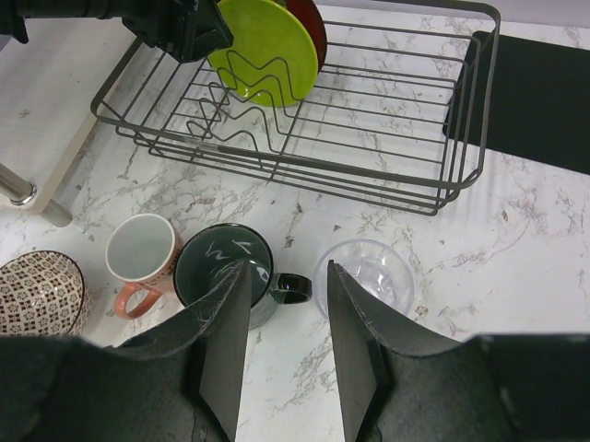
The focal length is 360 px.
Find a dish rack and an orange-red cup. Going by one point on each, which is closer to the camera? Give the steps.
Dish rack: at (363, 138), depth ≈ 47.4 cm
Orange-red cup: at (144, 246), depth ≈ 36.2 cm
Compare the depths: 36.2 < 47.4
Answer: orange-red cup
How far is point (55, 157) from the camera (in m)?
0.42
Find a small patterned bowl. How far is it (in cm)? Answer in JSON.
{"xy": [46, 299], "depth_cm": 39.6}
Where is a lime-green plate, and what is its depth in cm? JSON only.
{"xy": [269, 34], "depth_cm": 41.8}
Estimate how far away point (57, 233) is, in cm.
45.3
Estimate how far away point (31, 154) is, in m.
0.43
